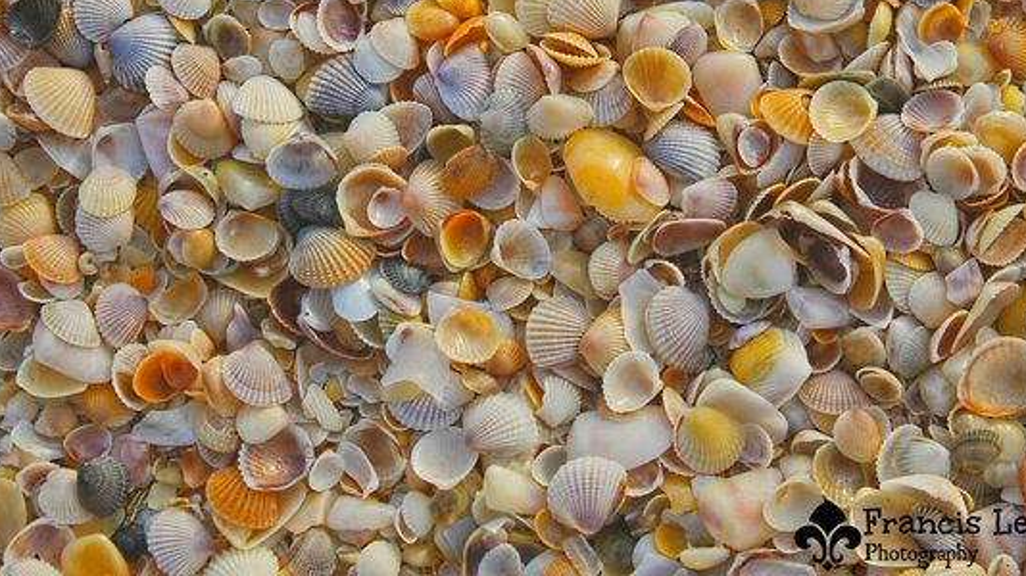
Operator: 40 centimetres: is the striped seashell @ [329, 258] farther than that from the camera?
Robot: yes
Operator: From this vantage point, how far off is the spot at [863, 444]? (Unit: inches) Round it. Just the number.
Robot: 21
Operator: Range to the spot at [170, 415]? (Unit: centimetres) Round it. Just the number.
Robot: 56
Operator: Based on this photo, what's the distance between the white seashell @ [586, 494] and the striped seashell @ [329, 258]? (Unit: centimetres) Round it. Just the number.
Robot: 10
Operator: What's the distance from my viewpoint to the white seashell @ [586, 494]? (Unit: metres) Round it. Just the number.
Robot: 0.53
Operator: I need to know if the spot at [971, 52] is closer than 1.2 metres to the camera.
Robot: yes
